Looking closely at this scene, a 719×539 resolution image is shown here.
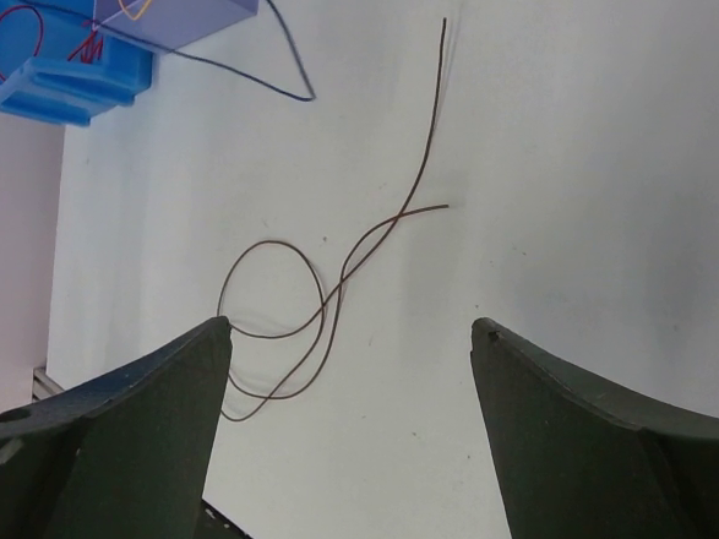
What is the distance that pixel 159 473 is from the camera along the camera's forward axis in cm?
9.5

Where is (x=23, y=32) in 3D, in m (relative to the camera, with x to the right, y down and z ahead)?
(-0.427, -0.302, 0.599)

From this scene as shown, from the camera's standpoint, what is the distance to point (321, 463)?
1.102 feet

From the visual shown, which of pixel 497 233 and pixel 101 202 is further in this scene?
pixel 101 202

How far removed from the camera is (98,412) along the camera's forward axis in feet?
0.248

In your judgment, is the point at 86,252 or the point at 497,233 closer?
the point at 497,233

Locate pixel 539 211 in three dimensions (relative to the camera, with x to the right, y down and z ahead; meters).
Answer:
(0.091, -0.030, 0.244)

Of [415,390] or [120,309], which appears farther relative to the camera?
[120,309]

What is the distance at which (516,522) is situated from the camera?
110mm

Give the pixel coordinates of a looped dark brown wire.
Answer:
(344, 272)

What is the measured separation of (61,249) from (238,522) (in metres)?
0.518

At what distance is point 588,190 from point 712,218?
0.051 metres

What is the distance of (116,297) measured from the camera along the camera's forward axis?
0.568m

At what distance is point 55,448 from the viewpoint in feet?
0.204

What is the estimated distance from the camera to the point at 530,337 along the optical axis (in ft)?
0.801

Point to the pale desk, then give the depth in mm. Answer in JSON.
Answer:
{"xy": [593, 161], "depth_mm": 229}

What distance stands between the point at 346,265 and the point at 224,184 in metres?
0.174

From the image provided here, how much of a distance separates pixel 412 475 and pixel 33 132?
75.2cm

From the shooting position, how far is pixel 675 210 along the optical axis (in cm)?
20.6
